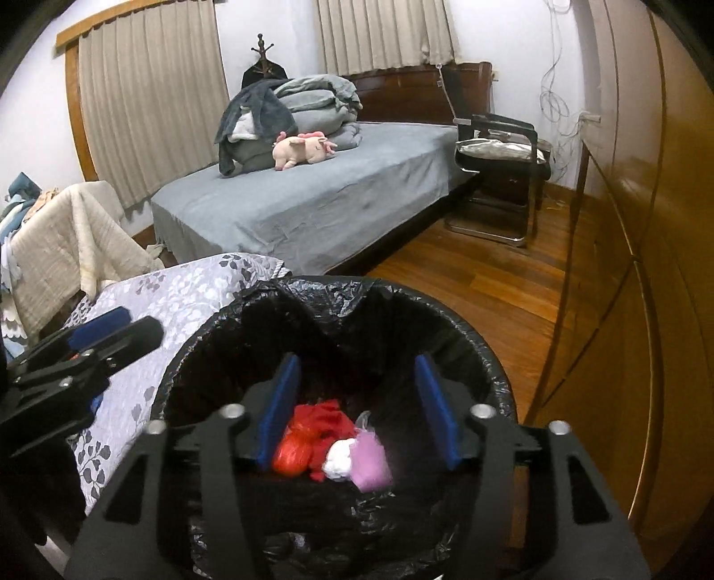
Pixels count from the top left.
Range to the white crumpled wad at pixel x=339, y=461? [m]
0.282 m

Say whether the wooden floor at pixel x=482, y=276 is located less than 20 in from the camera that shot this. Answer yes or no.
No

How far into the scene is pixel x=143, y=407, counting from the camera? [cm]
23.2 cm

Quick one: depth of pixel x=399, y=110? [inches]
80.9 in

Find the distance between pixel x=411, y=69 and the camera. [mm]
1739 mm

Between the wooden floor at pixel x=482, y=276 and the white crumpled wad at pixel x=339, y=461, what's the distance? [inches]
41.2 in

